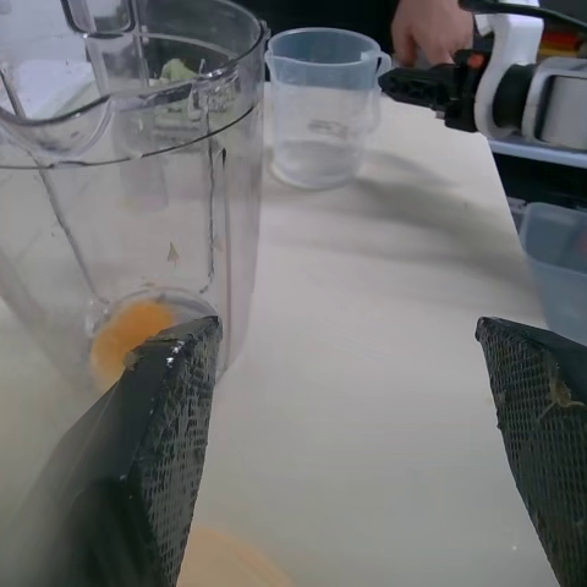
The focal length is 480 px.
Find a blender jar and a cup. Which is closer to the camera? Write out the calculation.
Blender jar: at (89, 159), depth ≈ 13.0 cm
Cup: at (325, 70), depth ≈ 36.7 cm
Comparison: 13.0 < 36.7
Closer: blender jar
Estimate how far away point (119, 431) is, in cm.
6.0
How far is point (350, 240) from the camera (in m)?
0.38
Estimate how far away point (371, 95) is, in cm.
40.9
